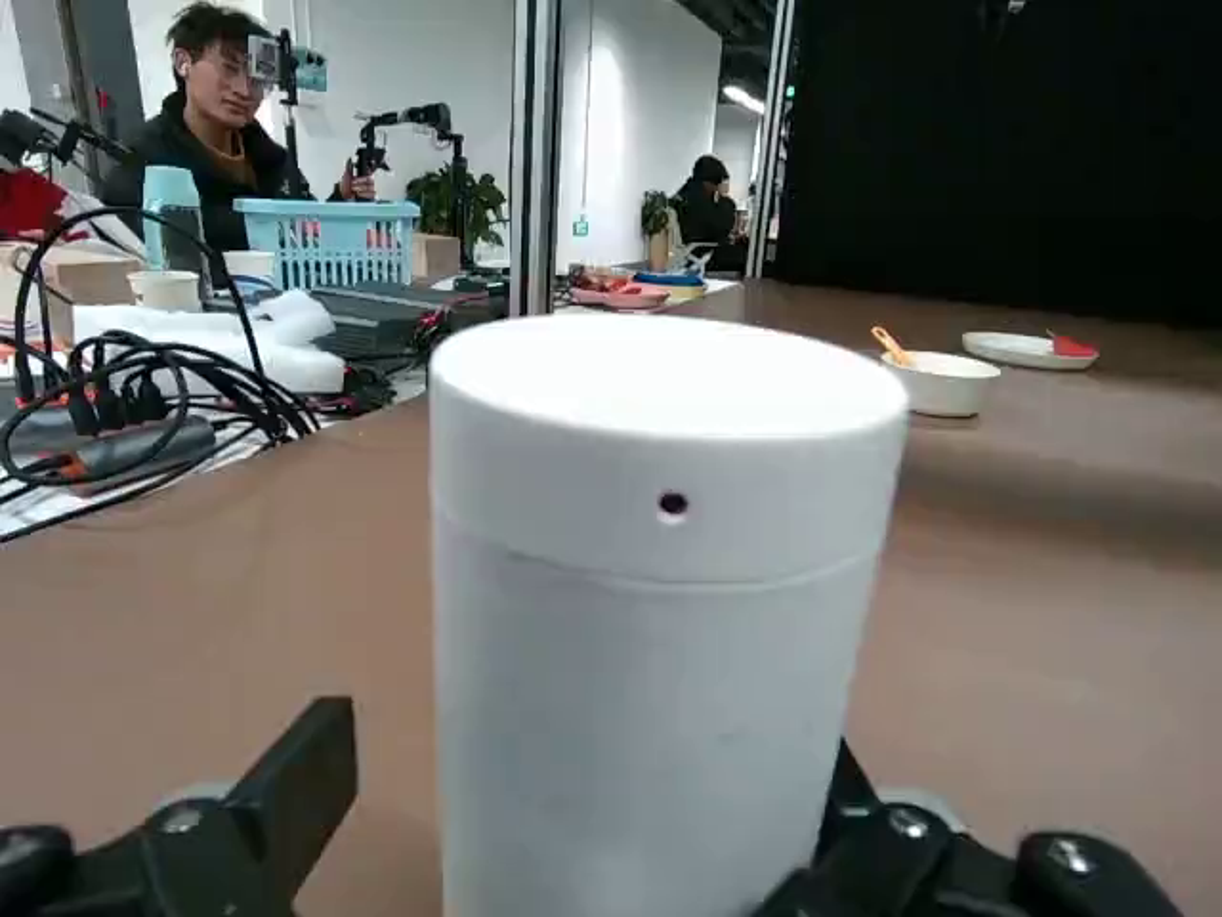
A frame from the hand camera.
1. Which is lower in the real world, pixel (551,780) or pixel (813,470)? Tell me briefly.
Pixel (551,780) is lower.
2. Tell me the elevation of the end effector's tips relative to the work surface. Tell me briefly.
I'd estimate 96 mm.
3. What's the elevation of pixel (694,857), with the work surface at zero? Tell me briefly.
Its height is 126 mm.
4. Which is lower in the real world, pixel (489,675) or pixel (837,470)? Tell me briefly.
It's pixel (489,675).
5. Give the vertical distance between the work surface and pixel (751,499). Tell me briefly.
It's 172 mm up.
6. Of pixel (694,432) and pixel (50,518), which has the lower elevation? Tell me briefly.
Pixel (50,518) is lower.
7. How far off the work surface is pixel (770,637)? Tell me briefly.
Its height is 156 mm.
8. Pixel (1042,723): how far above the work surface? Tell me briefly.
It's 0 mm up.
